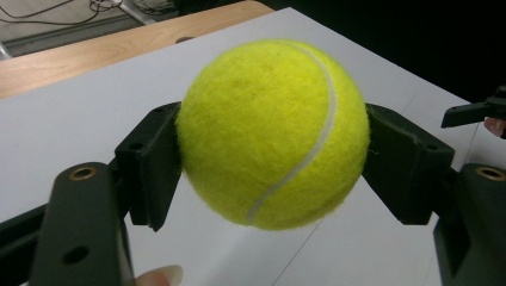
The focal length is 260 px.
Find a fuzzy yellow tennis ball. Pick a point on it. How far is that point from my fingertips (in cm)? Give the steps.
Where the fingertips would meet: pixel (264, 131), depth ≈ 10.8 cm
Fuzzy yellow tennis ball: pixel (272, 123), depth ≈ 7.5 cm
Ahead = object depth - fingertip depth = 7.5 - 10.8 = -3.3 cm
Right of the fingertips ≈ 0.1 cm
Down from the fingertips ≈ -0.1 cm
Straight-line distance = √(ahead² + right² + down²) = √((-3.3)² + 0.1² + (-0.1)²) = 3.3 cm
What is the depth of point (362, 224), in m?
0.238
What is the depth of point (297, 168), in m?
0.075
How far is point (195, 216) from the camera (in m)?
0.210
